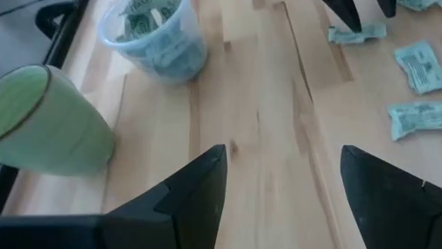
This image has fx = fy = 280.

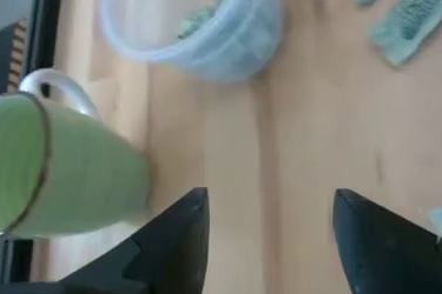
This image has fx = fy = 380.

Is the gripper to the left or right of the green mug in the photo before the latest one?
Right

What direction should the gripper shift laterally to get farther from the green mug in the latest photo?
Right

